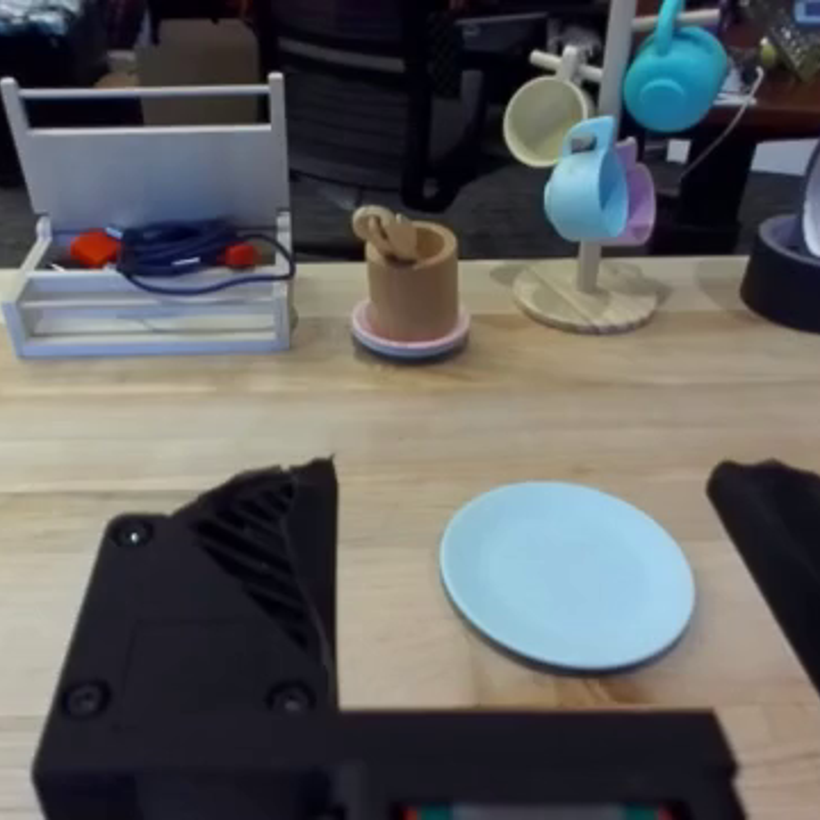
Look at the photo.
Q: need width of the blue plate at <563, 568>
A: 4.4 inches
